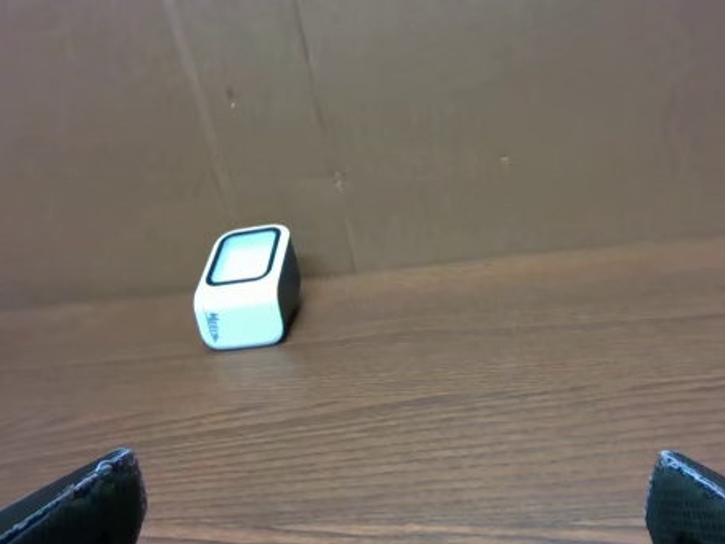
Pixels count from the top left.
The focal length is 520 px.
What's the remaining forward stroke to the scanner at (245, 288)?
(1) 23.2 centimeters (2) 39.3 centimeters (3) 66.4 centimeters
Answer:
2
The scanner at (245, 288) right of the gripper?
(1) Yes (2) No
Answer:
2
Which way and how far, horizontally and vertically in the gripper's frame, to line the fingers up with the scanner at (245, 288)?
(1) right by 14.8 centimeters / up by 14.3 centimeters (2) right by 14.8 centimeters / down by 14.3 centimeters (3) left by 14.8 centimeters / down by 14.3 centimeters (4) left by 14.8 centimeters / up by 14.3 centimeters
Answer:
3
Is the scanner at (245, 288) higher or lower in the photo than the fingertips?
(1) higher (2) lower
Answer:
1
